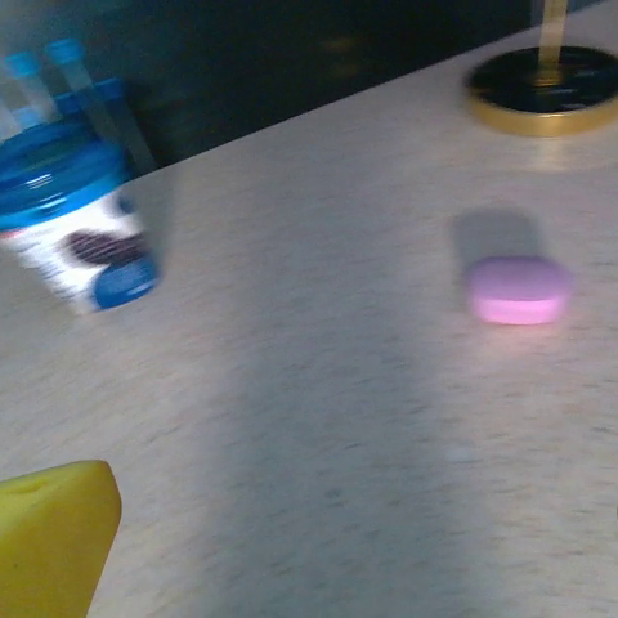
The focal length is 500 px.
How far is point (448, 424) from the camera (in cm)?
26.3
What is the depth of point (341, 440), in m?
0.27
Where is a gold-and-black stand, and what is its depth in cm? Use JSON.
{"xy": [549, 90], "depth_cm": 45.4}
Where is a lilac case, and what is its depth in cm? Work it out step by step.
Pixel: (520, 290)
Edge pixels: (469, 290), (571, 290)
Span in the image = 571 − 469 = 102 px
Actual span ≈ 5.7 cm
Depth = focal length × actual span / span in the image = 500 × 5.7 / 102 = 27.9 cm
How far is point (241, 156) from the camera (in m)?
0.50
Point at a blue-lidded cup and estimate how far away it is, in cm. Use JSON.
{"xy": [57, 219], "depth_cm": 30.3}
